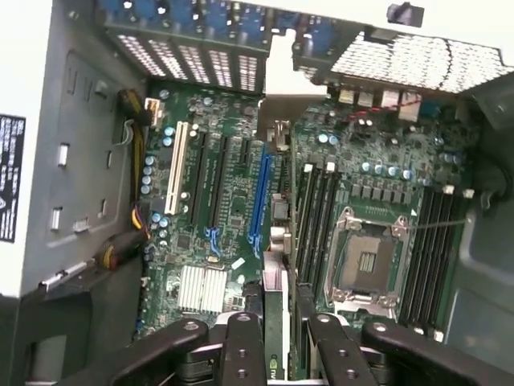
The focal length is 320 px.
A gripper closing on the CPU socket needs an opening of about 7.7 cm.
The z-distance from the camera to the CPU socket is 31.5 cm.
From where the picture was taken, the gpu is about 13.2 cm away.
